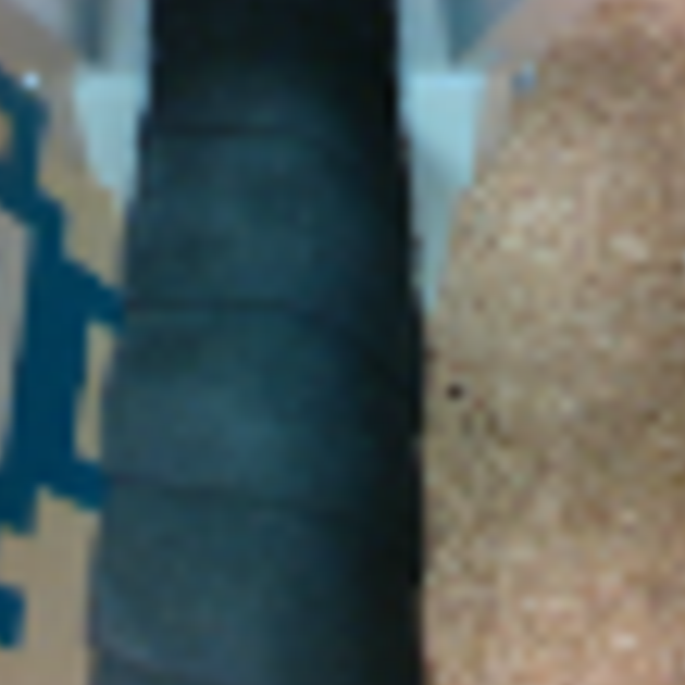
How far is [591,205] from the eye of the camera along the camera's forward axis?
28.2cm

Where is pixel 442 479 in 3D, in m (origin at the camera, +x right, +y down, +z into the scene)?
(0.020, 0.028, 0.270)

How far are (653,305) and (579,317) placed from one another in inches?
0.60

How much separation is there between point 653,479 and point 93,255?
114 millimetres

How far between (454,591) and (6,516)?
9.7 cm

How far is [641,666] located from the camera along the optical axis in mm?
240

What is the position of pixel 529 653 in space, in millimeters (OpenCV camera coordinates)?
(35, 59, 249)

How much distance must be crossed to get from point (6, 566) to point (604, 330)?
131 millimetres

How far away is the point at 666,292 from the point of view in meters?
0.267

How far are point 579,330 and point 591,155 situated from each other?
0.042 meters

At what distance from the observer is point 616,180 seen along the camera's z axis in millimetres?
282

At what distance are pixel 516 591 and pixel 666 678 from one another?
0.104ft

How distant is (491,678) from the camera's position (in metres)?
0.250

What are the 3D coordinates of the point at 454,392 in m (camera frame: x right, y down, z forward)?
(0.024, 0.011, 0.277)

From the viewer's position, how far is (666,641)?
24.1 cm

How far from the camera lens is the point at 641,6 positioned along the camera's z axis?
296mm

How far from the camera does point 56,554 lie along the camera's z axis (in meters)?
0.210

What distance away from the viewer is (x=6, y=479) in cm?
20.2
